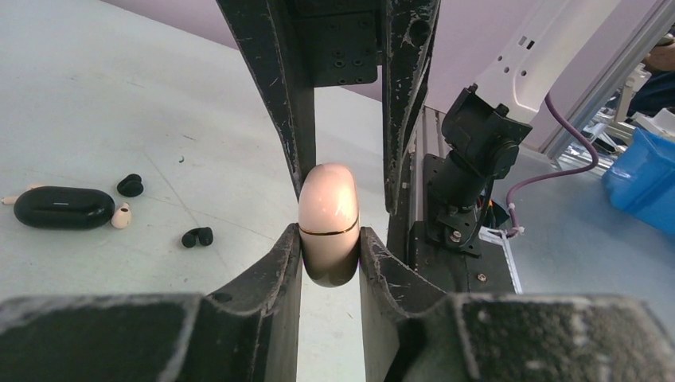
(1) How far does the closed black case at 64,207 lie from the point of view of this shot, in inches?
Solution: Roughly 10.8 inches.
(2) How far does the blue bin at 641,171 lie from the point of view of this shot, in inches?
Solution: Roughly 23.0 inches.
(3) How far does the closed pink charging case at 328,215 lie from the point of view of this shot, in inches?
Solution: Roughly 4.7 inches.
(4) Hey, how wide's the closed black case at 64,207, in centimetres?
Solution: 3.5 centimetres wide.
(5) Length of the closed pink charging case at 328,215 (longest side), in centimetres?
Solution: Estimated 4.8 centimetres.
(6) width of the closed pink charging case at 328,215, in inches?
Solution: It measures about 0.9 inches.
